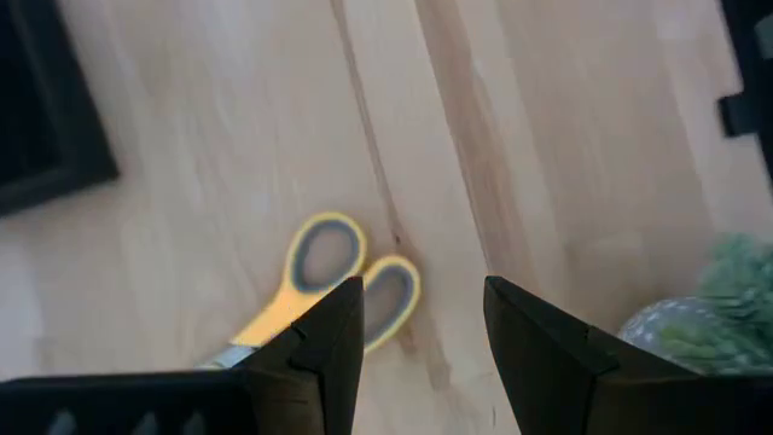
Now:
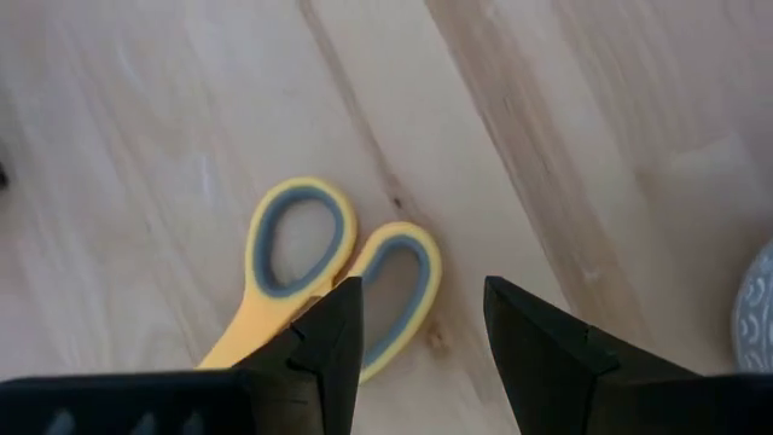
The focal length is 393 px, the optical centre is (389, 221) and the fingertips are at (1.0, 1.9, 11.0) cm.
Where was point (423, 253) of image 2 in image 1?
[410, 279]
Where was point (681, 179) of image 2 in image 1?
[595, 255]
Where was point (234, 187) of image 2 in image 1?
[285, 210]
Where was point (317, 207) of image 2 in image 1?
[341, 233]
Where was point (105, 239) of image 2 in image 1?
[185, 232]
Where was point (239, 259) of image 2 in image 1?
[280, 262]
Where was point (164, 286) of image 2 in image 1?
[223, 273]
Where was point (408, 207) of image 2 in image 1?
[405, 243]
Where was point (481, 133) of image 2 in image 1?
[464, 200]
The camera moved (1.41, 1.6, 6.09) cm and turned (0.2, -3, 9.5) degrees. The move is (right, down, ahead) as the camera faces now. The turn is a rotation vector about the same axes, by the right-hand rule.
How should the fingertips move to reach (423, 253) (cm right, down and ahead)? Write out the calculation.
Match in image 1: (410, 279)
Lens distortion: small
With the camera's turn undone = (410, 279) rotated by (-0.2, 3, -9.5) degrees = (440, 275)
Parallax in y = 275 - 253 = 22 px
Pixels from centre = 275 - 221 = 54 px
Depth = (focal length * move down - pixels from centre * move ahead) / parallax = (393 * 1.6 - 54 * 6.09) / 22 = (628.8 - 328.86) / 22 = 299.94 / 22 = 13.6 cm
Right of the camera = (x - centre x) * depth / focal length = (423 - 389) * 13.6 / 393 = 1.2 cm
Down from the camera = (y - centre y) * depth / focal length = (253 - 221) * 13.6 / 393 = 1.1 cm
From the fingertips = (right, down, depth) - fingertips = (1.2, 1.1, 13.6) - (1.0, 1.9, 11.0) = (0.2, -0.8, 2.6) cm
Would the fingertips close on that exact spot? no
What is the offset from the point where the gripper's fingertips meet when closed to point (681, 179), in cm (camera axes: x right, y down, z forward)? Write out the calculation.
Match in image 1: (595, 255)
Lens distortion: small
With the camera's turn undone = (595, 255) rotated by (-0.2, 3, -9.5) degrees = (625, 220)
Parallax in x = 625 - 681 = -56 px
Pixels from centre = 625 - 389 = 236 px
Depth = (focal length * move right - pixels from centre * move ahead) / parallax = (393 * 1.41 - 236 * 6.09) / (-56) = (554.13 - 1437.24) / (-56) = -883.11 / (-56) = 15.8 cm
Right of the camera ≈ 11.9 cm
Down from the camera ≈ -1.7 cm
From the fingertips = (right, down, depth) - fingertips = (11.9, -1.7, 15.8) - (1.0, 1.9, 11.0) = (10.9, -3.6, 4.8) cm
Would the fingertips close on that exact spot? no
